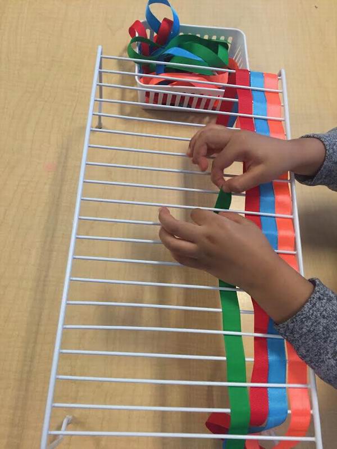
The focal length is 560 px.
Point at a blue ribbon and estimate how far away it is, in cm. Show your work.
Pixel: (272, 237)
Opposite edges: (258, 72), (275, 426)
Apparent span = sqrt((275 - 258)^2 + (426 - 72)^2) = 354 px
Real span ≈ 31.2 cm
Distance = focal length * real span / apparent span = 560 * 31.2 / 354 = 49.4 cm
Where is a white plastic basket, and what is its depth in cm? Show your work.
Pixel: (186, 91)
Opposite edges: (144, 108), (242, 31)
Apparent span = sqrt((242 - 144)^2 + (108 - 31)^2) = 125 px
Real span ≈ 15.1 cm
Distance = focal length * real span / apparent span = 560 * 15.1 / 125 = 67.6 cm
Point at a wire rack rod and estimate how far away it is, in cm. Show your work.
Pixel: (181, 435)
Opposite edges: (49, 432), (314, 439)
Apparent span = sqrt((314 - 49)^2 + (439 - 432)^2) = 265 px
Real span ≈ 21.4 cm
Distance = focal length * real span / apparent span = 560 * 21.4 / 265 = 45.2 cm
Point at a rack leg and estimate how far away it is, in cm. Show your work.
Pixel: (100, 96)
Opposite edges: (99, 128), (101, 56)
Apparent span = sqrt((101 - 99)^2 + (128 - 56)^2) = 72 px
Real span ≈ 8.6 cm
Distance = focal length * real span / apparent span = 560 * 8.6 / 72 = 66.9 cm
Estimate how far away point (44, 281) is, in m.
0.586
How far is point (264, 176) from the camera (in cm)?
52.3
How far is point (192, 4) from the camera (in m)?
0.762
